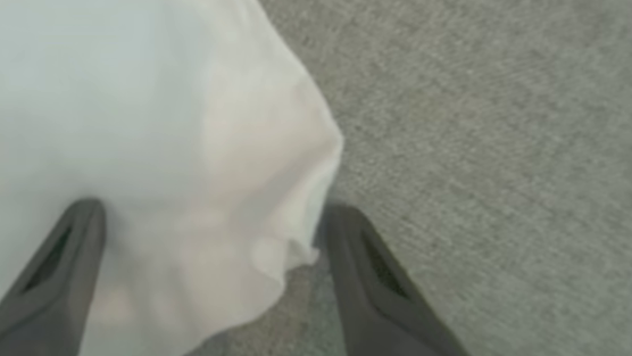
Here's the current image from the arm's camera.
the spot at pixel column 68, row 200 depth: 8.6 centimetres
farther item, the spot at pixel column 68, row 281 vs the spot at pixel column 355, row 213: the spot at pixel column 355, row 213
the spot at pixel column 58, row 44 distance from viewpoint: 8.1 centimetres
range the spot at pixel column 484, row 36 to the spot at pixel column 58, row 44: 7.0 centimetres
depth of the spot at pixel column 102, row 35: 8.2 centimetres
